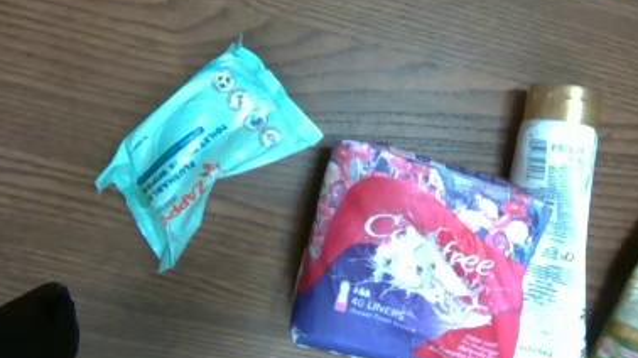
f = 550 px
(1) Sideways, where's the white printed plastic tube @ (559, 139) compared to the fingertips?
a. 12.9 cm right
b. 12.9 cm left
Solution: a.
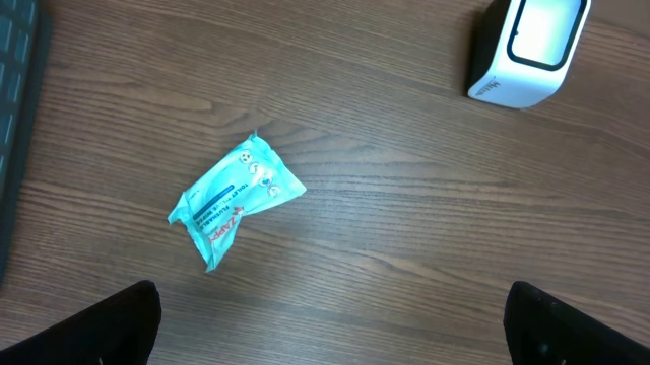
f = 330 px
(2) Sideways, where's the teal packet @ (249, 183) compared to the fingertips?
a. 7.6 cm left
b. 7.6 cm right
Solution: a.
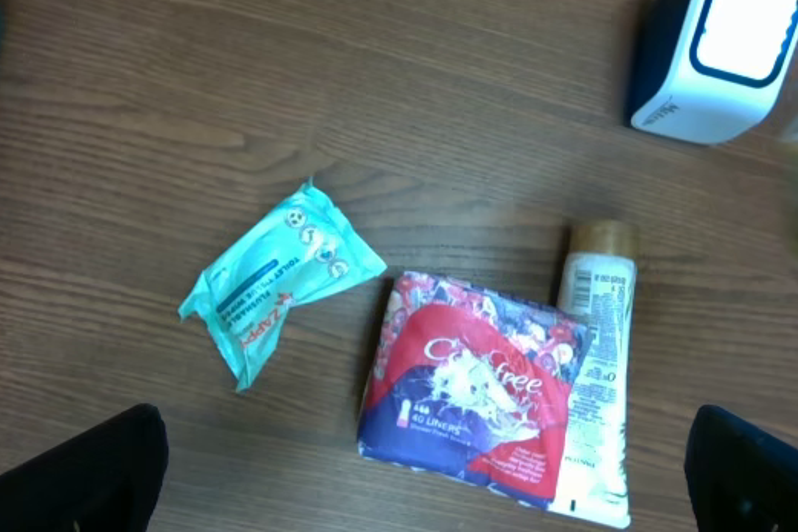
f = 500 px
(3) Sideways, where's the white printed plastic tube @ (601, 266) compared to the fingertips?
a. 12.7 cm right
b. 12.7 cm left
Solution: a.
